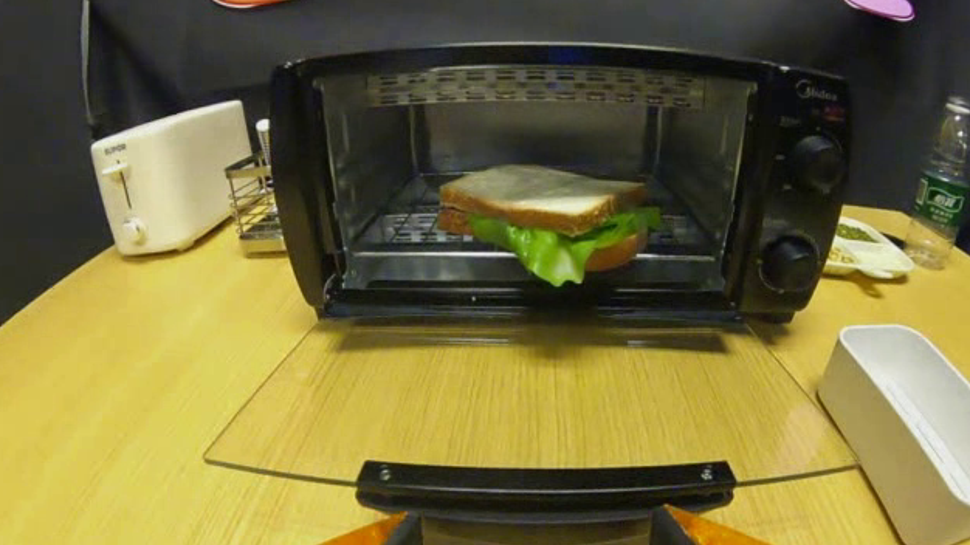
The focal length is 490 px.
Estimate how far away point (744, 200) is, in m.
0.266
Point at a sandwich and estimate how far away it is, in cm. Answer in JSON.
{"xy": [572, 220], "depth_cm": 25.8}
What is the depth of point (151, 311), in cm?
32.7
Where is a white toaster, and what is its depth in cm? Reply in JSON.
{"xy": [158, 163], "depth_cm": 35.7}
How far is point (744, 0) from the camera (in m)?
0.521
